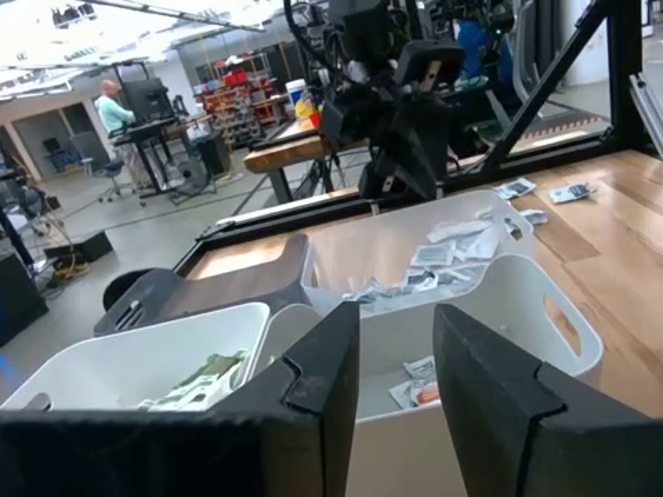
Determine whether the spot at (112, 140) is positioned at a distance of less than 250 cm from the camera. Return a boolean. false
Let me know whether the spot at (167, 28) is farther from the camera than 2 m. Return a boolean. true
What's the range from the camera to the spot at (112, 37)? 426.4 cm
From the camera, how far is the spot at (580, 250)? 46.0 cm
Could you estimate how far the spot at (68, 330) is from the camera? 276.4 cm
